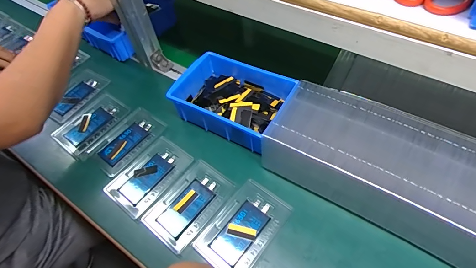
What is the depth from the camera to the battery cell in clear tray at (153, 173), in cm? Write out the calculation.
Edge pixels: (178, 146), (119, 205)
Actual size parallel to the image plane ≈ 13.7 cm
Apparent size = √((178 − 119)² + (205 − 146)²) = 83 px
Focal length ≈ 290 px
Distance = focal length × actual size / apparent size = 290 × 13.7 / 83 = 47.9 cm
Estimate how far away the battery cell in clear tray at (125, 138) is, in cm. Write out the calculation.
Edge pixels: (100, 167), (155, 116)
Actual size parallel to the image plane ≈ 13.4 cm
Apparent size = √((155 − 100)² + (167 − 116)²) = 75 px
Distance = focal length × actual size / apparent size = 290 × 13.4 / 75 = 51.8 cm
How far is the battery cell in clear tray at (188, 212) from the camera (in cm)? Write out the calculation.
Edge pixels: (219, 172), (158, 238)
Actual size parallel to the image plane ≈ 13.7 cm
Apparent size = √((219 − 158)² + (238 − 172)²) = 90 px
Distance = focal length × actual size / apparent size = 290 × 13.7 / 90 = 44.1 cm
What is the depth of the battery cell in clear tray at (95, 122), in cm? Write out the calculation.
Edge pixels: (114, 97), (65, 150)
Actual size parallel to the image plane ≈ 13.7 cm
Apparent size = √((114 − 65)² + (150 − 97)²) = 72 px
Distance = focal length × actual size / apparent size = 290 × 13.7 / 72 = 55.2 cm
